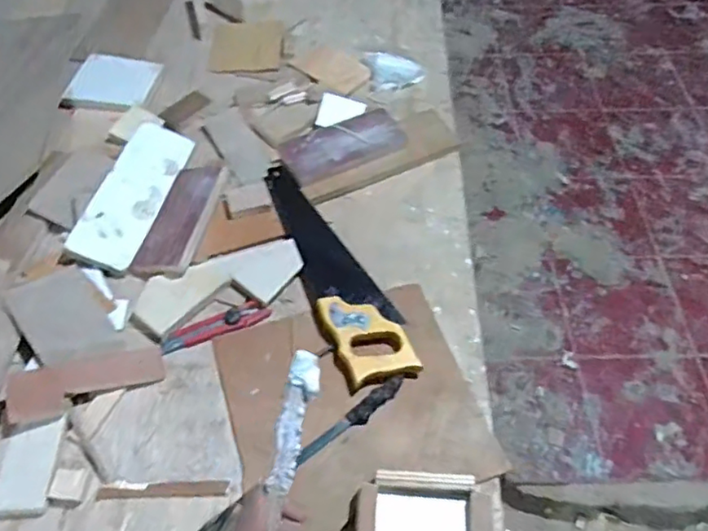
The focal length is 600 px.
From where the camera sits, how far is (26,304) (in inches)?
32.13

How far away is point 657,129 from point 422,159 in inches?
46.77

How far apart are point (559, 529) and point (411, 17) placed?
116.3 centimetres

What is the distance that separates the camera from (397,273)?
2.954ft

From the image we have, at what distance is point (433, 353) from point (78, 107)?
2.426 feet

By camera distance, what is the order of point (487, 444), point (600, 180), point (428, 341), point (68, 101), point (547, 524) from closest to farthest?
point (487, 444) < point (428, 341) < point (68, 101) < point (547, 524) < point (600, 180)

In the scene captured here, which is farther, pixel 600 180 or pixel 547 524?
pixel 600 180

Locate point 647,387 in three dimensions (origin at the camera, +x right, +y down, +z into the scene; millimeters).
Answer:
(691, 287, 1412)

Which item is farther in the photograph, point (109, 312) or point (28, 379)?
point (109, 312)

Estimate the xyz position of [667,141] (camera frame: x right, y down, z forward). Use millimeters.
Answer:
(952, -377, 1820)

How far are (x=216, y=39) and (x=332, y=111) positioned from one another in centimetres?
33.0

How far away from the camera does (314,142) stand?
1.014m

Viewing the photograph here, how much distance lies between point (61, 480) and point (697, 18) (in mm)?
2429

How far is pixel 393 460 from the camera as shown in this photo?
0.749 meters

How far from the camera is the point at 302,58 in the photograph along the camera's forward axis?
1173 millimetres

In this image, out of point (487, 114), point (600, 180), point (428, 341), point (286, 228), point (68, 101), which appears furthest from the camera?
point (487, 114)

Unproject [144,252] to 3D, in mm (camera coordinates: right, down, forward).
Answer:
(-310, -19, 880)

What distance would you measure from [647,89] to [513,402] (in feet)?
4.057

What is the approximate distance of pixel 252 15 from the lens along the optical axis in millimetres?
1217

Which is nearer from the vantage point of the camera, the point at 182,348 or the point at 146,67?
the point at 182,348

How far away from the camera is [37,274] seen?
0.851m

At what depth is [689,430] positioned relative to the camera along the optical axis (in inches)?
52.81

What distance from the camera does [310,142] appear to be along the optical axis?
1013 millimetres
